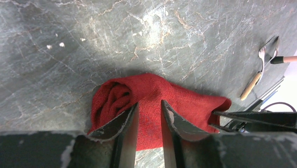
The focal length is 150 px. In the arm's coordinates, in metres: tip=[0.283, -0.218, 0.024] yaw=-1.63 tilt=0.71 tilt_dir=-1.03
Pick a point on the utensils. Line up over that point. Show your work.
Utensils: pixel (266, 54)
Going straight down, the gripper lands at: (146, 101)
Offset right in the picture ~ 0.349 m
Offset up in the picture ~ -0.022 m, ignoring height (the point only appears above the landing spot because of the viewpoint)
Picture right, in the arm's axes = (cos(yaw), sin(yaw)) = (cos(-1.63), sin(-1.63)) = (-0.059, -0.998)
Picture up, in the arm's axes = (-sin(yaw), cos(yaw)) = (0.998, -0.059)
Move = offset right * picture right + offset up * picture up = 0.349 * (-0.059, -0.998) + (-0.022) * (0.998, -0.059) = (-0.043, -0.347) m
Target = tip + move = (0.283, -0.218) + (-0.043, -0.347) = (0.240, -0.565) m
Length of the move = sqrt((-0.043)**2 + (-0.347)**2) = 0.350 m
Already lined up (within 0.02 m)? 0.350 >= 0.02, so no
